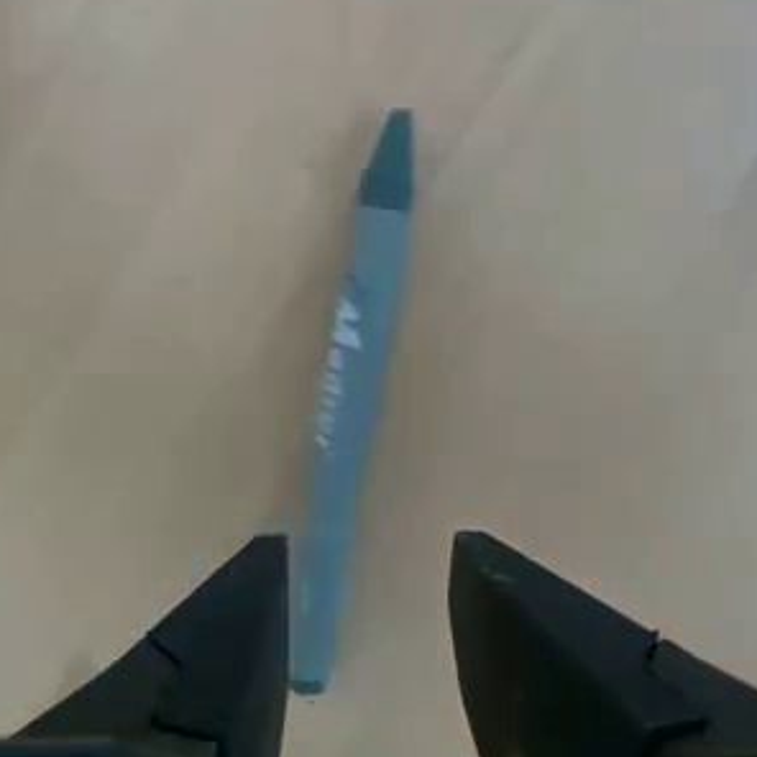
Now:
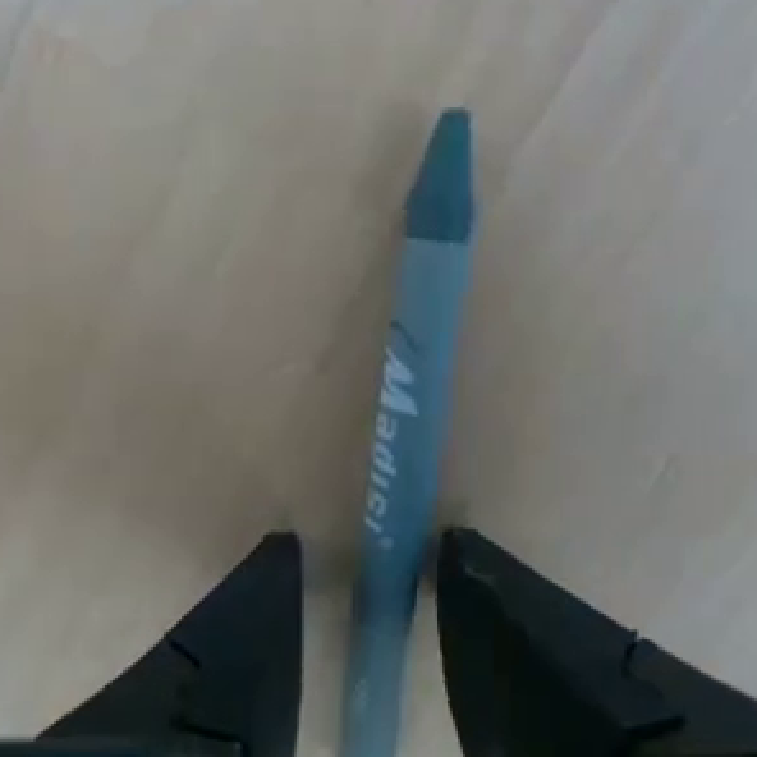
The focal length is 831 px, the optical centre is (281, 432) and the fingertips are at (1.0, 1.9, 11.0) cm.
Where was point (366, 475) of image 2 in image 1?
[317, 402]
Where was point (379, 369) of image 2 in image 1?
[332, 315]
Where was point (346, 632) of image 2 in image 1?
[296, 538]
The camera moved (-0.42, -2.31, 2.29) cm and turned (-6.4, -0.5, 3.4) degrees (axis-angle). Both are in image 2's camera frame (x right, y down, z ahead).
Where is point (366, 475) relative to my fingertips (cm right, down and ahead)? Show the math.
In image 1: (317, 402)
Lens distortion: small
Without the rotation = (317, 402) rotated by (6.4, 0.5, -3.4) degrees = (320, 306)
Parallax in y = 306 − 475 = -169 px
Pixels from centre = 306 − 432 = -126 px
Depth = (focal length × move down − pixels from centre × move ahead) / parallax = (831 × (-2.31) − (-126) × 2.29) / (-169) = (-1919.61 − (-288.54)) / (-169) = -1631.07 / (-169) = 9.7 cm
Right of the camera = (x − centre x) × depth / focal length = (366 − 281) × 9.7 / 831 = 1.0 cm
Down from the camera = (y − centre y) × depth / focal length = (475 − 432) × 9.7 / 831 = 0.5 cm
Offset = (right, down, depth) − fingertips = (1.0, 0.5, 9.7) − (1.0, 1.9, 11.0) = (0.0, -1.4, -1.3) cm
Between the fingers? maybe
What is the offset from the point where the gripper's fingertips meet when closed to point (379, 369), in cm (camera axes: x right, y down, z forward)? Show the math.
In image 1: (332, 315)
Lens distortion: small
Without the rotation = (332, 315) rotated by (6.4, 0.5, -3.4) degrees = (331, 215)
Parallax in y = 215 − 369 = -154 px
Pixels from centre = 215 − 432 = -217 px
Depth = (focal length × move down − pixels from centre × move ahead) / parallax = (831 × (-2.31) − (-217) × 2.29) / (-154) = (-1919.61 − (-496.93)) / (-154) = -1422.68 / (-154) = 9.2 cm
Right of the camera = (x − centre x) × depth / focal length = (379 − 281) × 9.2 / 831 = 1.1 cm
Down from the camera = (y − centre y) × depth / focal length = (369 − 432) × 9.2 / 831 = -0.7 cm
Offset = (right, down, depth) − fingertips = (1.1, -0.7, 9.2) − (1.0, 1.9, 11.0) = (0.1, -2.6, -1.8) cm
Between the fingers? no
